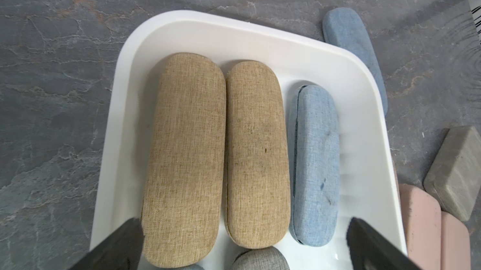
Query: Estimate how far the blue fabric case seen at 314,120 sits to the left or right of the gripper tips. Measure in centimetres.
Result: 7.2 cm right, roughly.
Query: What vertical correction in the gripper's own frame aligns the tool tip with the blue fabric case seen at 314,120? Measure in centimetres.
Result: The up/down offset of the blue fabric case seen at 314,120 from the tool axis, in the end effector's frame, is 3.3 cm down.
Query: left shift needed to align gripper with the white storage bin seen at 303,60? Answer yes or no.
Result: no
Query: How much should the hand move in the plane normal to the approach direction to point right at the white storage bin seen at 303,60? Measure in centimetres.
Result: It's 5.9 cm right and 2.4 cm up in the gripper's frame.
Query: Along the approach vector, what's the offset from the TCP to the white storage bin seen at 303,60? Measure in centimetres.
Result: 15.6 cm along the approach axis.
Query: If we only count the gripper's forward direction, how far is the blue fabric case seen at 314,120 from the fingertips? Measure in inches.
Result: 5.4 in from the fingertips.
